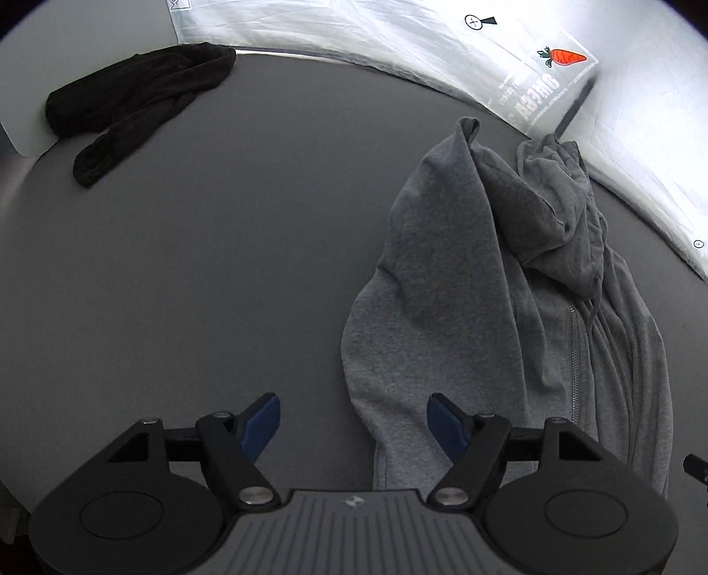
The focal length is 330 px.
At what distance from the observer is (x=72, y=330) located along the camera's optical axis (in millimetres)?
194

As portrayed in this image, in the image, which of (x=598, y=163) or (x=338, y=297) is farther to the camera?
(x=598, y=163)

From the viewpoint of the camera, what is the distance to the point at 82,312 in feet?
0.66

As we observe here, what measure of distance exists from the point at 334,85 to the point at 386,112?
0.339 ft

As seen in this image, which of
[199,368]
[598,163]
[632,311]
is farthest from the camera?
[598,163]

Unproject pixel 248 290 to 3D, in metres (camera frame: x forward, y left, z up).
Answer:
(0.230, 0.076, 0.022)

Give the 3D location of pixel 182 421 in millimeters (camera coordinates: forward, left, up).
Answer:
(184, 110, -64)

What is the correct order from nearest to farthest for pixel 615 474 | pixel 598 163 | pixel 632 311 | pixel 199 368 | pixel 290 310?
pixel 615 474, pixel 199 368, pixel 290 310, pixel 632 311, pixel 598 163

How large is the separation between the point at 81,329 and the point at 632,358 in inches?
19.83

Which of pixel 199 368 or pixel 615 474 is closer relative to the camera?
pixel 615 474

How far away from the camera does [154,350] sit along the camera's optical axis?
0.658ft

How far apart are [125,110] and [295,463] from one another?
1.651 feet

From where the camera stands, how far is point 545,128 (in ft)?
1.31

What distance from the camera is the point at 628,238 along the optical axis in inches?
13.74

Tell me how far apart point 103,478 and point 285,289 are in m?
0.19

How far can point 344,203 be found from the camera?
28.0 cm

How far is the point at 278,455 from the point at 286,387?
44 millimetres

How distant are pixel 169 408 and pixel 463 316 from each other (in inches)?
8.03

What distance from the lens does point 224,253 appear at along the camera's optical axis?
9.52 inches

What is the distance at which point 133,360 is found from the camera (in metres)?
0.20

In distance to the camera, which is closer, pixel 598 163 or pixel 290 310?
pixel 290 310

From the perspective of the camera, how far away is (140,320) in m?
0.21

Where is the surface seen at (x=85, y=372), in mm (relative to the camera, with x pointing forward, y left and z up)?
(183, 200, -38)
